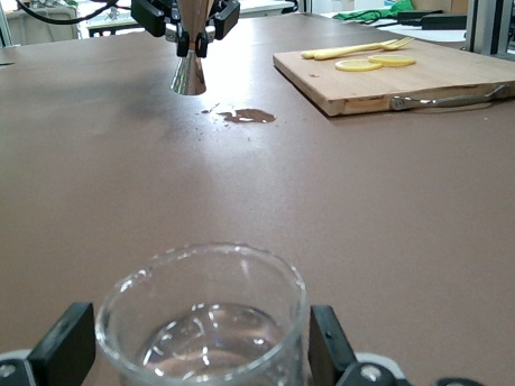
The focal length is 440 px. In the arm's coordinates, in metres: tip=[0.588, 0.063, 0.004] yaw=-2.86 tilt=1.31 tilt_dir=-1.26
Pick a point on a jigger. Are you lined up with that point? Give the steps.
Jigger: pixel (191, 35)
Going straight down, the gripper lands at: (207, 326)
Offset right in the picture ≈ -0.019 m
Offset up in the picture ≈ 0.332 m
Picture right, in the arm's axes = (cos(yaw), sin(yaw)) = (cos(-2.86), sin(-2.86)) = (-0.961, -0.278)
Picture up, in the arm's axes = (-sin(yaw), cos(yaw)) = (0.278, -0.961)
Move = offset right · picture right + offset up · picture up = -0.019 · (-0.961, -0.278) + 0.332 · (0.278, -0.961) = (0.111, -0.314) m
New position = tip + move = (0.588, 0.063) + (0.111, -0.314) = (0.699, -0.251) m
Length of the move = √(0.111² + (-0.314)²) = 0.333 m
Lined up (within 0.02 m)? 0.333 ≥ 0.02, so no
